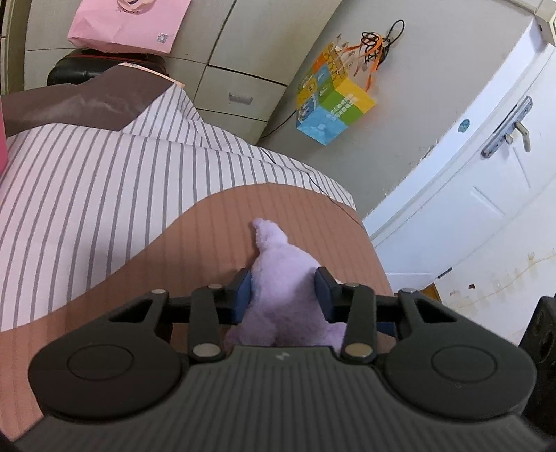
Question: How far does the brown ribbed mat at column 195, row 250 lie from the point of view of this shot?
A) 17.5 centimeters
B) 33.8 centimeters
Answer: A)

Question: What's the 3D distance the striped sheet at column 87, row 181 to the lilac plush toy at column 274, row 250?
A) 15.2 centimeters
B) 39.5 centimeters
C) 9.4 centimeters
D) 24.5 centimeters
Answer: A)

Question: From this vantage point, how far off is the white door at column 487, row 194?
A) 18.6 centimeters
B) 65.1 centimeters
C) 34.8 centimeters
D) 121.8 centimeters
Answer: B)

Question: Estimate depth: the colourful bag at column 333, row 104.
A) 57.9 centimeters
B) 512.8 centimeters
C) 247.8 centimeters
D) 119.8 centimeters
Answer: A)

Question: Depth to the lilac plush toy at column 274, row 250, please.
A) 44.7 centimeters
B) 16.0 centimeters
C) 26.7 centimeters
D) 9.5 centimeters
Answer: B)

